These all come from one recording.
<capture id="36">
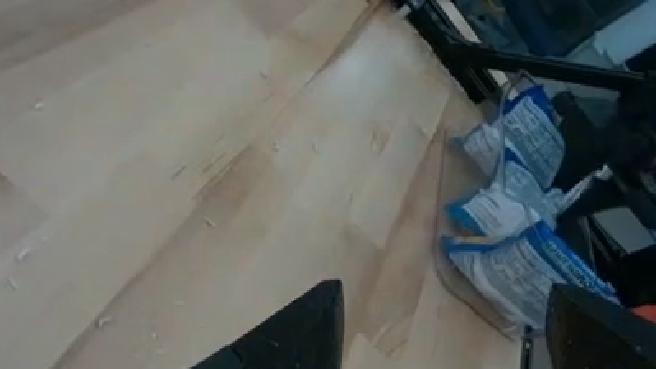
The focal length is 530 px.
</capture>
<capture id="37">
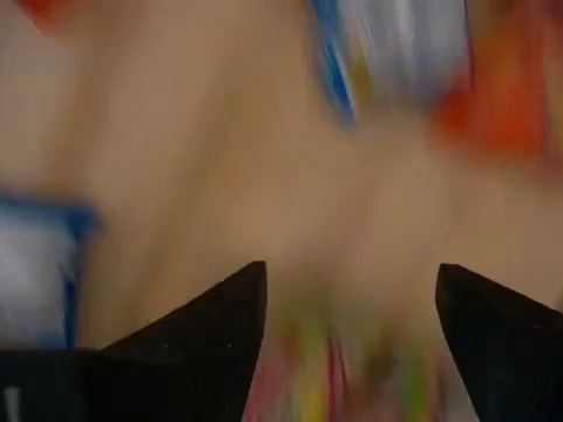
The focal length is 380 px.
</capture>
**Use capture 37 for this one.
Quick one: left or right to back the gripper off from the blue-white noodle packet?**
Right

